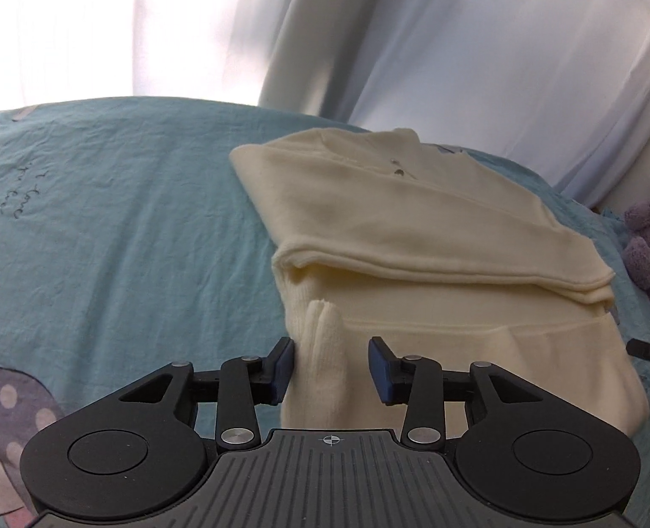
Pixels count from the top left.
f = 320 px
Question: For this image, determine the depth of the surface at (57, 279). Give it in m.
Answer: Around 0.151 metres.

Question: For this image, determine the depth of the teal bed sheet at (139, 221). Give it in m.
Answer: Around 0.197 metres.

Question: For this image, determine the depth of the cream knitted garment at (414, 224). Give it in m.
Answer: Around 0.244 metres.

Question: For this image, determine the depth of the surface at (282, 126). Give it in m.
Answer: Around 0.319 metres.

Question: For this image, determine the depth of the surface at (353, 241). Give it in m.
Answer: Around 0.211 metres.

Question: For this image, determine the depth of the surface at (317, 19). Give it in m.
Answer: Around 0.294 metres.

